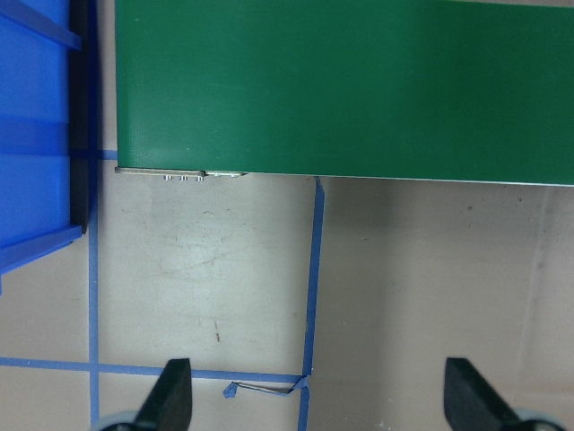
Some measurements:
From the camera, how far is the blue bin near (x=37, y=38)? Roughly is fine.
Answer:
14 inches
how far up or down should you move the gripper, in its own frame, to line up on the blue bin? Roughly is fine.
Answer:
Up by 7 inches
Where does the blue bin sit laterally compared with the fingertips? Roughly is fine.
Answer:
Left by 9 inches
